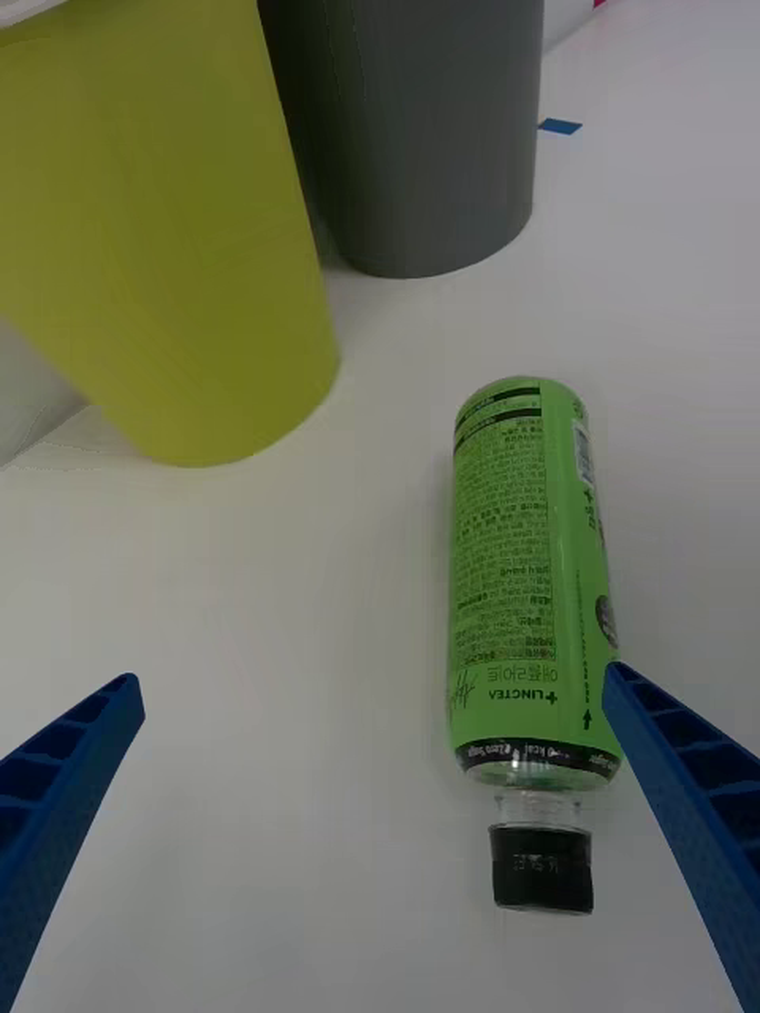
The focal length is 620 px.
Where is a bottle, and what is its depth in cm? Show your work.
Location: (531, 588)
Edges: (523, 378), (539, 908)
Span in the image = sqrt((539 - 523)^2 + (908 - 378)^2) = 530 px
Actual span: about 20.2 cm
Depth = focal length * actual span / span in the image = 620 * 20.2 / 530 = 23.6 cm
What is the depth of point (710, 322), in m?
0.351
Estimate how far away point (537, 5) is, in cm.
34.9
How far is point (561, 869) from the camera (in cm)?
18.4
